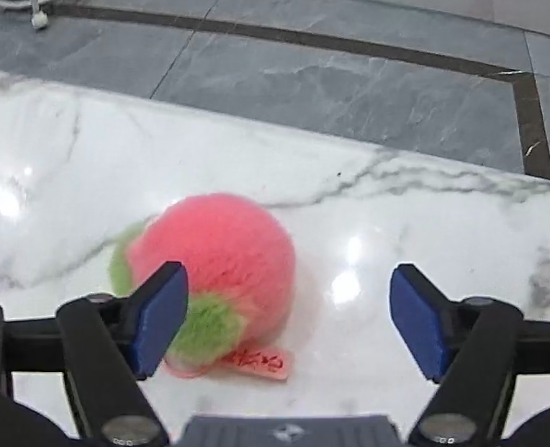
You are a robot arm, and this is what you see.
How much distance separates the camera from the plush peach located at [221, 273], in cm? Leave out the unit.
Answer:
24.2
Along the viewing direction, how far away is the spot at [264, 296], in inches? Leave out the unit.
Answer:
9.8
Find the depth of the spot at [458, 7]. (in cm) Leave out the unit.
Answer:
122.0
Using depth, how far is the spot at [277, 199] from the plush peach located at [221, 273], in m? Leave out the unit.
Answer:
0.119
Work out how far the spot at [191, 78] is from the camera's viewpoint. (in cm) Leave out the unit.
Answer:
107.2
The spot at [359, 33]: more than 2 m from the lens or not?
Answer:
no
